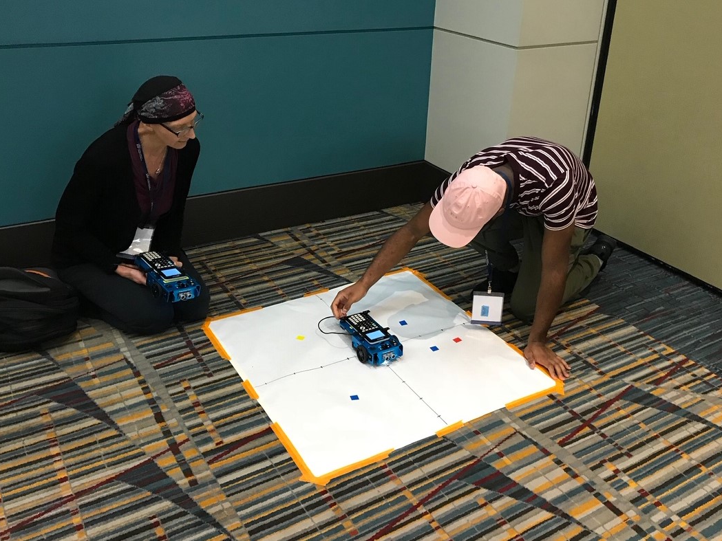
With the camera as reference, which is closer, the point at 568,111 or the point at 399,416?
the point at 399,416

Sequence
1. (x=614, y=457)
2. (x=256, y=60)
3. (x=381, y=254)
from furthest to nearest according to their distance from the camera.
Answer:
(x=256, y=60), (x=381, y=254), (x=614, y=457)

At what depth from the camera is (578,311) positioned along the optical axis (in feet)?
9.08

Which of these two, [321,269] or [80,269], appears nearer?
[80,269]

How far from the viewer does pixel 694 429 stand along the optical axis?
217 centimetres

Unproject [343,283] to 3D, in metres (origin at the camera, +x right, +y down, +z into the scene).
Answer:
(-0.07, 0.05, 2.90)

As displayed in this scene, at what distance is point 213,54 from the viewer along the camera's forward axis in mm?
2868

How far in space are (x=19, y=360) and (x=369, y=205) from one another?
1828 mm

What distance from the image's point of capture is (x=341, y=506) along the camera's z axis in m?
1.86

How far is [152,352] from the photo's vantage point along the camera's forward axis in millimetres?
2433

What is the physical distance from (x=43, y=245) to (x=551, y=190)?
6.58 feet

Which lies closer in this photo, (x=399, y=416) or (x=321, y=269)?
(x=399, y=416)

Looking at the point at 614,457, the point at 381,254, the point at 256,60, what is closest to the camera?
the point at 614,457

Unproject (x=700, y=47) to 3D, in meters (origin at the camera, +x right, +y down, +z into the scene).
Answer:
(1.32, -0.87, 2.73)

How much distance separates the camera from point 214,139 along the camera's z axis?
3022 millimetres

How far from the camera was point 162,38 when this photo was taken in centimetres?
274

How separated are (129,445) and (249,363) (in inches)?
19.5

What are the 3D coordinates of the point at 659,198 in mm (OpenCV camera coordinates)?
(1288, -312, 3037)

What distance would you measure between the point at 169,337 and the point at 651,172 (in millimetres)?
2122

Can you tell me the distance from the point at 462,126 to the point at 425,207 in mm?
1100

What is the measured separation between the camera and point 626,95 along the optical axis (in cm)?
306

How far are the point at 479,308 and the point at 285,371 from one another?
0.73m

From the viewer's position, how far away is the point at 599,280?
2998mm
